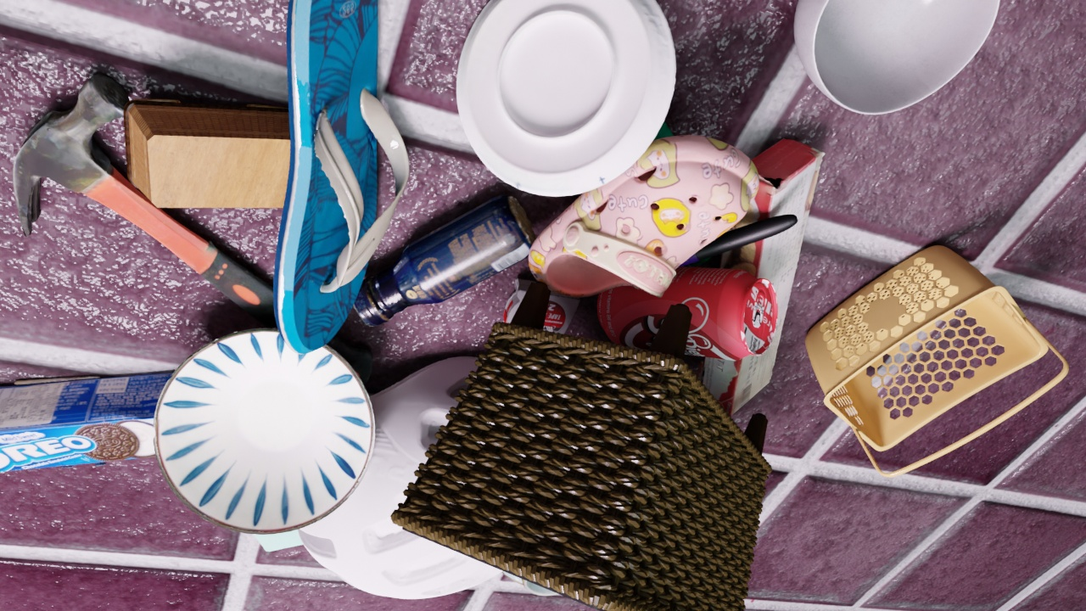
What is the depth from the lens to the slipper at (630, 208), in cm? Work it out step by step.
Opposite edges: (566, 295), (730, 145)
Physical size across the line of sight ≈ 16.1 cm
Size in the image = √((730 - 566)² + (295 - 145)²) = 222 px
Focal length ≈ 780 px
Depth = focal length · physical size / size in the image = 780 · 16.1 / 222 = 56.6 cm
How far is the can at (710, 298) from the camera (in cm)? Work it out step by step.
Opposite edges: (597, 299), (776, 319)
Physical size across the line of sight ≈ 15.5 cm
Size in the image = √((776 - 597)² + (319 - 299)²) = 180 px
Depth = focal length · physical size / size in the image = 780 · 15.5 / 180 = 67.2 cm
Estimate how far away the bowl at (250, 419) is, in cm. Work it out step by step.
Opposite edges: (155, 432), (374, 432)
Physical size across the line of sight ≈ 19.2 cm
Size in the image = 374 - 155 = 219 px
Depth = focal length · physical size / size in the image = 780 · 19.2 / 219 = 68.4 cm
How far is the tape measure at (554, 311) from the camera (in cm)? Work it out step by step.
Opposite edges: (509, 298), (571, 322)
Physical size across the line of sight ≈ 6.1 cm
Size in the image = √((571 - 509)² + (322 - 298)²) = 66 px
Depth = focal length · physical size / size in the image = 780 · 6.1 / 66 = 72.1 cm
